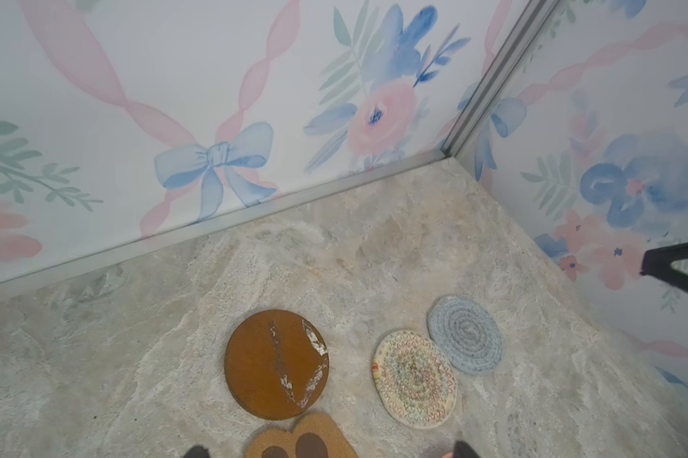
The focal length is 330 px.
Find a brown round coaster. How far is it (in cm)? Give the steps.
Position in the image: (275, 350)
Edge pixels: (276, 309), (276, 419)
Size in the image = 419 - 309 = 110 px
Real size ≈ 10.6 cm
Depth = focal length × real size / size in the image = 330 × 10.6 / 110 = 31.8 cm
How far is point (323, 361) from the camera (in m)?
0.347
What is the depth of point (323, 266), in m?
0.425
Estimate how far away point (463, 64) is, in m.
0.521
